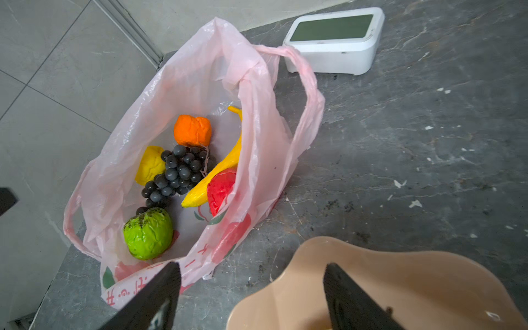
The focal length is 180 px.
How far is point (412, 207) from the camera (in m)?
0.198
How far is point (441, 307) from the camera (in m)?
0.138
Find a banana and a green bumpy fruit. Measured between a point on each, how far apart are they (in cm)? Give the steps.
Banana: pixel (195, 198), depth ≈ 27.3 cm
Green bumpy fruit: pixel (147, 230), depth ≈ 26.1 cm
Offset in the image plane ≈ 7.5 cm
Depth offset = 27.3 − 26.1 = 1.2 cm
Total distance = √(offset in the image plane² + depth offset²) = √(7.5² + 1.2²) = 7.6 cm
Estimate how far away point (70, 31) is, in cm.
45.1
